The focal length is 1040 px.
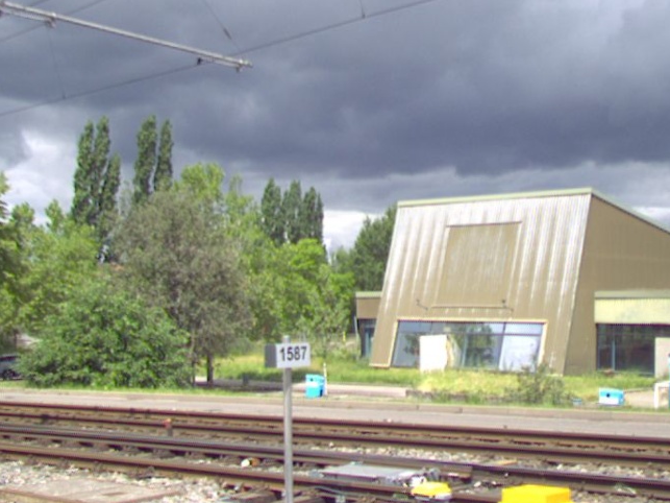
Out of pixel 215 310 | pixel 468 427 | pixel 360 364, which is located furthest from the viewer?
pixel 360 364

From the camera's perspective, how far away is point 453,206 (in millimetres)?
62723

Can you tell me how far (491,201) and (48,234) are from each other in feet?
97.0

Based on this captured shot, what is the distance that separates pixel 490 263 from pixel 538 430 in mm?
44006

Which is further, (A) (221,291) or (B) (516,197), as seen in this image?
(B) (516,197)

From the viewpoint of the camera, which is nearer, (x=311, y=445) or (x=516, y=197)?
(x=311, y=445)

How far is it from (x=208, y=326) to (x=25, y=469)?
2473 centimetres

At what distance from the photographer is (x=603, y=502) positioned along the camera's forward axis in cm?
875

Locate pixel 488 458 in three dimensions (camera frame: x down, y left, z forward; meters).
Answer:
(2.27, -1.73, 11.58)

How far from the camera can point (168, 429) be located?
14.1 metres

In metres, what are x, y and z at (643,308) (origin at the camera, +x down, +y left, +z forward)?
(2.96, -16.41, 55.23)

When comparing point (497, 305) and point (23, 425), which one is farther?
point (497, 305)

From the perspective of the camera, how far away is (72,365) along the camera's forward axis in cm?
2855

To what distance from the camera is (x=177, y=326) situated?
36.4 meters

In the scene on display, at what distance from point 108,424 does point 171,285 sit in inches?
791

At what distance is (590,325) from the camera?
186 ft

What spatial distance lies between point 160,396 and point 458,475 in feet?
54.2

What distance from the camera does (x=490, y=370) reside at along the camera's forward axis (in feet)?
185

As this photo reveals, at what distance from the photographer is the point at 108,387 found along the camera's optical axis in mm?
28113

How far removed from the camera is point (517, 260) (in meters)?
58.5

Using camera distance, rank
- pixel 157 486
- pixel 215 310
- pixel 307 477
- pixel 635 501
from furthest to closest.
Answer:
pixel 215 310, pixel 307 477, pixel 157 486, pixel 635 501

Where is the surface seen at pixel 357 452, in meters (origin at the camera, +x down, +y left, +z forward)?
(2.29, -0.27, 12.06)

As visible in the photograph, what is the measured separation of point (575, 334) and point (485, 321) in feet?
17.9
